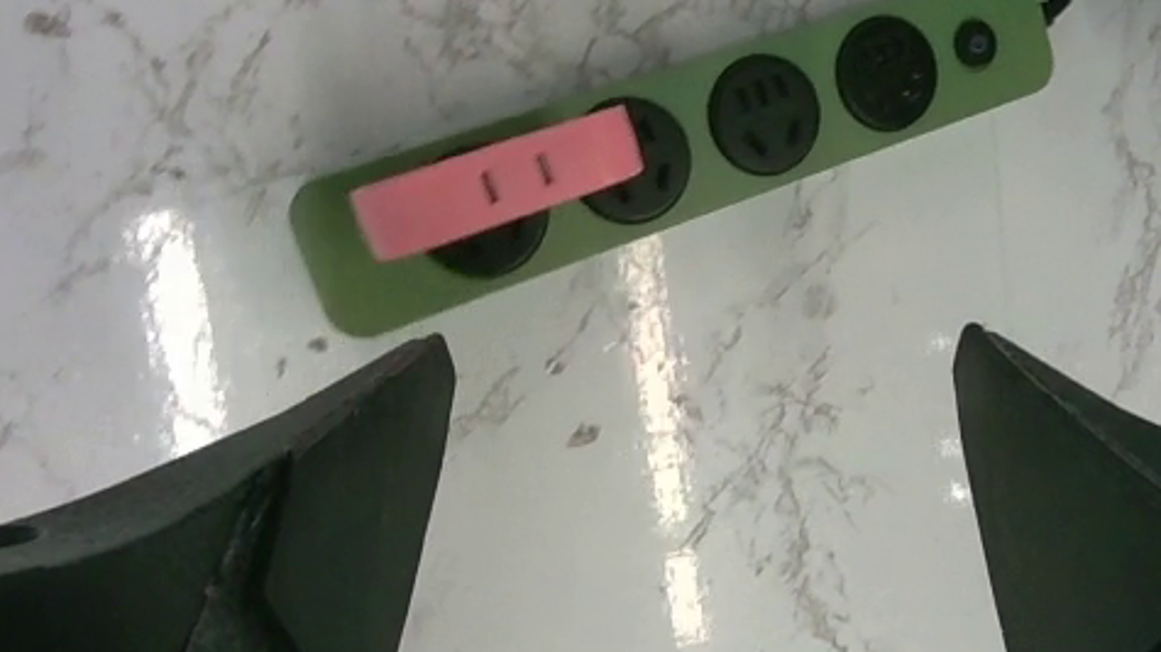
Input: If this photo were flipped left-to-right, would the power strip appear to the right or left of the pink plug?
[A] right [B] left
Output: B
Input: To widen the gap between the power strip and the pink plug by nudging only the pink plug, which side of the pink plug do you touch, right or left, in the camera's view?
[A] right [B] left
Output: A
